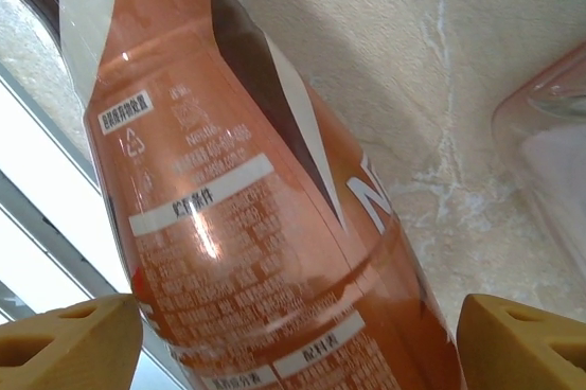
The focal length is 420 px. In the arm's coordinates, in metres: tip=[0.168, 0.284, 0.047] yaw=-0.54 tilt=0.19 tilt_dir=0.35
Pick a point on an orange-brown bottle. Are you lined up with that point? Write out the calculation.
Orange-brown bottle: at (274, 273)
Going straight down, the gripper lands at: (300, 313)
Error right in the image ≈ -0.007 m
Error up in the image ≈ 0.025 m
Image right, in the arm's axes = (cos(yaw), sin(yaw)) = (cos(-0.54), sin(-0.54)) = (0.858, -0.514)
Image up, in the arm's axes = (-sin(yaw), cos(yaw)) = (0.514, 0.858)
Move = error right × image right + error up × image up = -0.007 × (0.858, -0.514) + 0.025 × (0.514, 0.858) = (0.007, 0.025) m
Target = tip + move = (0.168, 0.284) + (0.007, 0.025) = (0.175, 0.309) m
Distance to move = √(0.007² + 0.025²) = 0.026 m
Lined up (within 0.02 m)? 0.026 ≥ 0.02, so no
